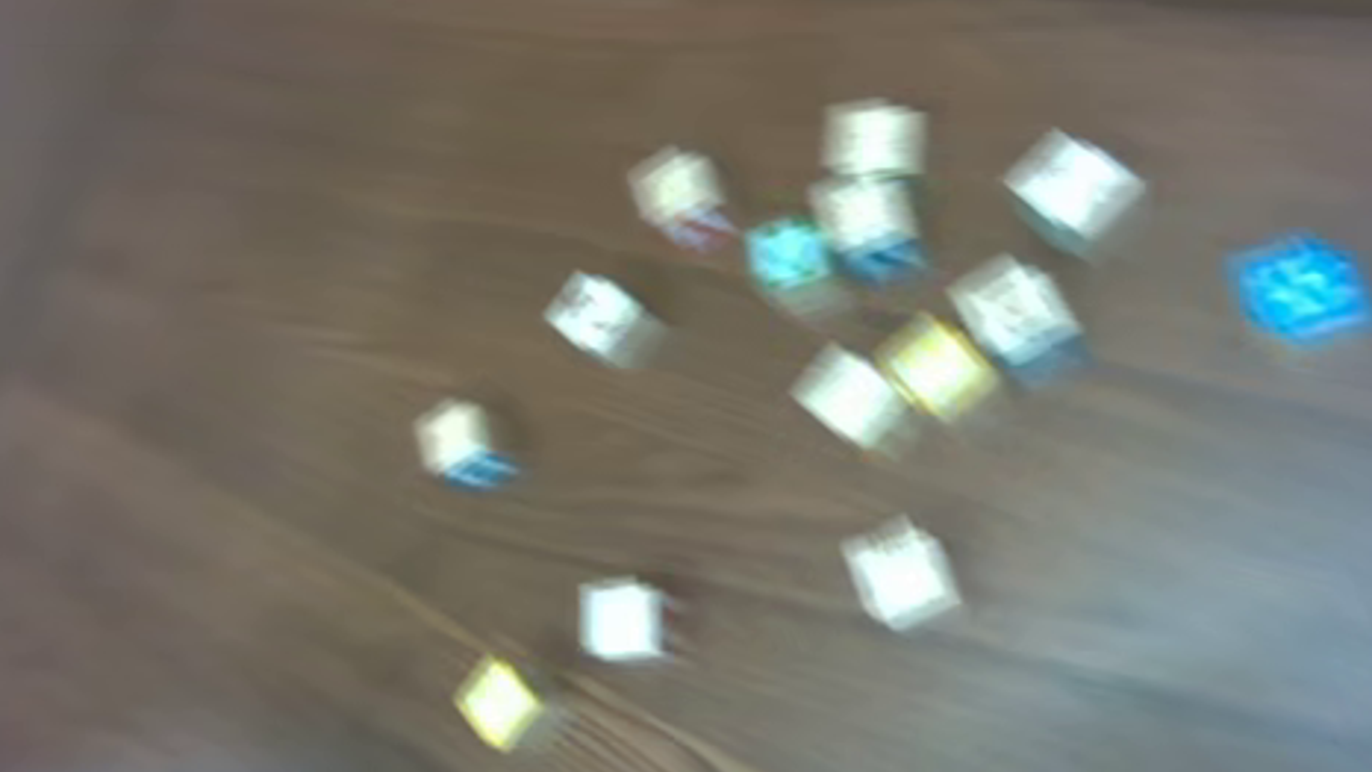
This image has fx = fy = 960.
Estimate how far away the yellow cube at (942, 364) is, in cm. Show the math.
True span ≈ 3.2 cm
Opposite edges: (908, 399), (966, 340)
Apparent span = √((966 - 908)² + (399 - 340)²) = 83 px
Depth = focal length × true span / apparent span = 960 × 3.2 / 83 = 37.0 cm
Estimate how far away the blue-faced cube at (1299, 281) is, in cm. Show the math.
True span ≈ 4.1 cm
Opposite edges: (1284, 240), (1322, 345)
Apparent span = √((1322 - 1284)² + (345 - 240)²) = 112 px
Depth = focal length × true span / apparent span = 960 × 4.1 / 112 = 35.1 cm
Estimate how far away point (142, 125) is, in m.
0.738
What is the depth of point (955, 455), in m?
0.404
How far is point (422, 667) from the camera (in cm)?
50.1
